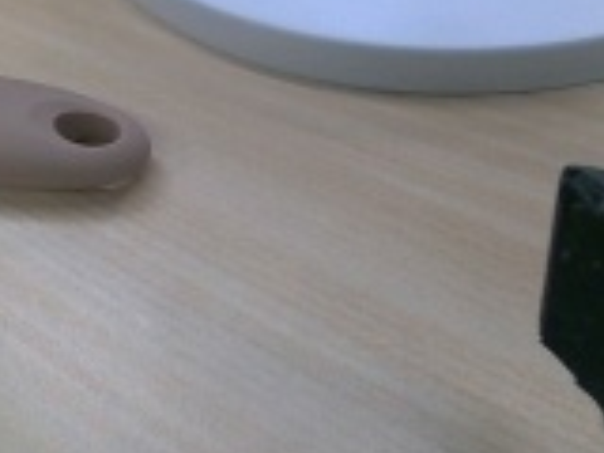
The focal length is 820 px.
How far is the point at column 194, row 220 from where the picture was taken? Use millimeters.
155 mm from the camera.
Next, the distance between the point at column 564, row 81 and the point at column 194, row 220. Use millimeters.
77 mm or so.
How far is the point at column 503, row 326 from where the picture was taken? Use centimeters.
I'd estimate 14.2 cm.
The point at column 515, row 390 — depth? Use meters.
I'd say 0.137 m.
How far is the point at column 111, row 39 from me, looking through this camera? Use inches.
The camera is 7.2 in from the point at column 111, row 39.
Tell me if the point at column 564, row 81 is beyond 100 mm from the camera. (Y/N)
Y
